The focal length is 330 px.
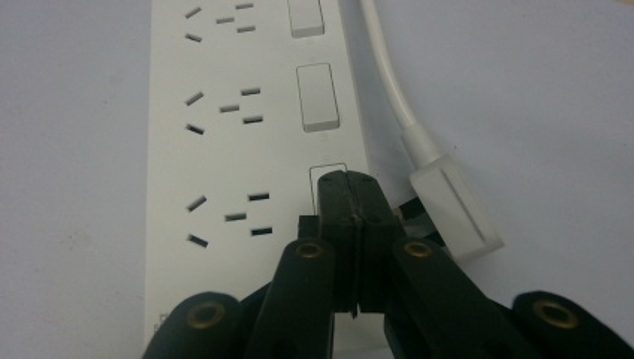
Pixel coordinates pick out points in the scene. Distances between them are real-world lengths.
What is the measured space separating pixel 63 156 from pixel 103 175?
0.081ft

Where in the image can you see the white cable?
(396, 90)

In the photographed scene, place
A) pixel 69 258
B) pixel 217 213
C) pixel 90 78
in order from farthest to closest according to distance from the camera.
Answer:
pixel 90 78 → pixel 69 258 → pixel 217 213

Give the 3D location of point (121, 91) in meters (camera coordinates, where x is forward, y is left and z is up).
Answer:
(0.165, 0.099, 0.044)

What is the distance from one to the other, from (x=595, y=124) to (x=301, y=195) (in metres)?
0.137

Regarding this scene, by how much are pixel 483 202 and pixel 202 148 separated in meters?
0.118

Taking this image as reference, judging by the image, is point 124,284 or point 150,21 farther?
point 150,21

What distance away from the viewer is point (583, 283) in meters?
0.127

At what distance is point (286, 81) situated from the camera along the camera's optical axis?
132 mm

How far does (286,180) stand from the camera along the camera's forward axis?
0.395 ft

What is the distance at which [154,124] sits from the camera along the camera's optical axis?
132 millimetres

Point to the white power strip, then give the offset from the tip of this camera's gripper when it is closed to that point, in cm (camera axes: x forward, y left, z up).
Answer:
[225,141], offset (1.5, 4.4, 2.1)

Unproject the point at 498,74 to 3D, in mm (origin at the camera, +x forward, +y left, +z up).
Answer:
(155, -88, 50)

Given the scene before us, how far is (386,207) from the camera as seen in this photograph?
0.080 meters

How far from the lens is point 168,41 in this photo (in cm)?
14.4

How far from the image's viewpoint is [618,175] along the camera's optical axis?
5.44 inches

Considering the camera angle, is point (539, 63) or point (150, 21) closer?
point (539, 63)

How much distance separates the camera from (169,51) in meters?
0.142
